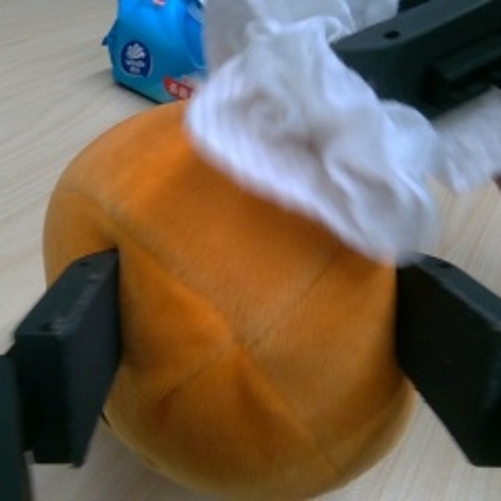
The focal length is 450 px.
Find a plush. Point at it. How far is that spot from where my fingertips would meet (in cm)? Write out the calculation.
Where the fingertips would meet: at (255, 280), depth ≈ 11.4 cm
Plush: at (261, 401), depth ≈ 8.1 cm
Forward = object depth - fingertip depth = 8.1 - 11.4 = -3.3 cm
Right of the fingertips ≈ -0.2 cm
Down from the fingertips ≈ 2.0 cm
Straight-line distance = sqrt(forward^2 + right^2 + down^2) = sqrt((-3.3)^2 + (-0.2)^2 + 2.0^2) = 3.9 cm
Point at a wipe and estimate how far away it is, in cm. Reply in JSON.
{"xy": [332, 151], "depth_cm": 8.2}
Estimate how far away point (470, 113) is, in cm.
9.7
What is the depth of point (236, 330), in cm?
8.0
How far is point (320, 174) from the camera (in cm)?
8.5
